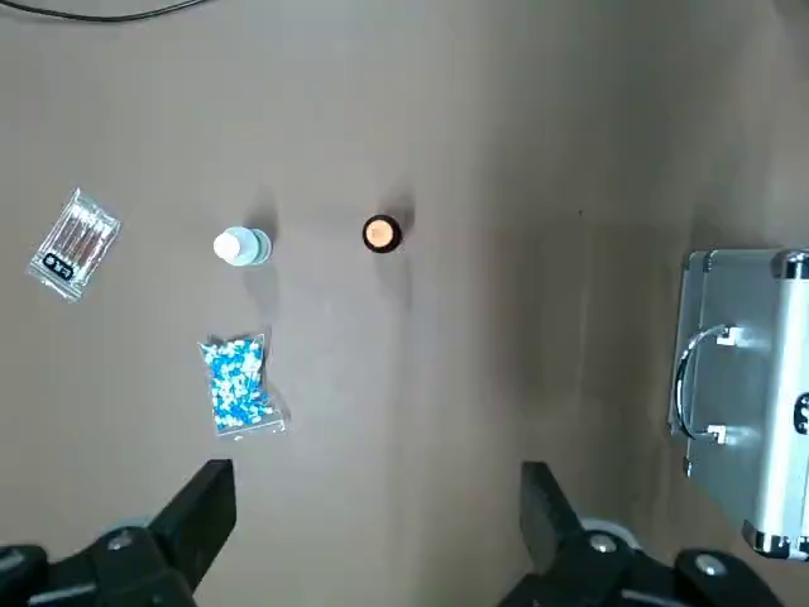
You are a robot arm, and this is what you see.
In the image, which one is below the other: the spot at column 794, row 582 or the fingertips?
The spot at column 794, row 582 appears below the fingertips in the image.
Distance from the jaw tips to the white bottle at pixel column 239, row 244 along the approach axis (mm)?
Roughly 401 millimetres ahead of the tips.
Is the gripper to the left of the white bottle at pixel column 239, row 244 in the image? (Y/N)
N
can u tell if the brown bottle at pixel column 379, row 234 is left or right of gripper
Confirmed: left.
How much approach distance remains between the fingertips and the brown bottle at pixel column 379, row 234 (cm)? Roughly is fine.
The brown bottle at pixel column 379, row 234 is 40 centimetres ahead.
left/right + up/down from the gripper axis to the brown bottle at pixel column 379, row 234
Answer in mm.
The gripper should go 28 millimetres left and 84 millimetres up.
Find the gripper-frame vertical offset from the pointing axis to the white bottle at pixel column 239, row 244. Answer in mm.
The up/down offset of the white bottle at pixel column 239, row 244 from the tool axis, in gripper coordinates, is 74 millimetres up.
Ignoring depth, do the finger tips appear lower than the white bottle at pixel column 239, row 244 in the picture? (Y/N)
Y.
